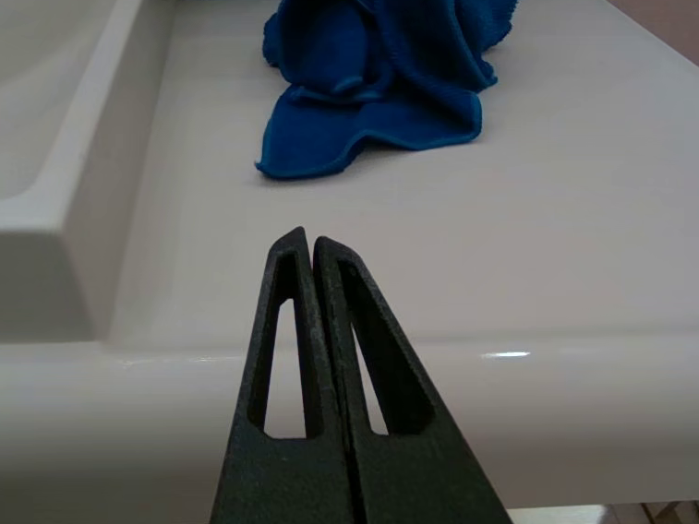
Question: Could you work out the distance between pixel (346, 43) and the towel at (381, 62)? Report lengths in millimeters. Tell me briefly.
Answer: They're about 22 mm apart.

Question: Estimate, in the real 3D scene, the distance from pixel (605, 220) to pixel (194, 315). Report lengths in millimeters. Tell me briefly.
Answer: Around 193 mm, point to point.

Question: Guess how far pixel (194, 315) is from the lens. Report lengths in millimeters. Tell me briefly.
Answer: Close to 227 mm.

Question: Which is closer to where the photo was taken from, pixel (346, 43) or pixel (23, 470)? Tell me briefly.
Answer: Pixel (23, 470), it seems.

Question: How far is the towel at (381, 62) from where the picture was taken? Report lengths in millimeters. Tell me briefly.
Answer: About 335 mm.

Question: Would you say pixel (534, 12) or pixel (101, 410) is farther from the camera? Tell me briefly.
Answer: That's pixel (534, 12).

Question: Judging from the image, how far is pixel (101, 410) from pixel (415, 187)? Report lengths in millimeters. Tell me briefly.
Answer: 179 mm or so.

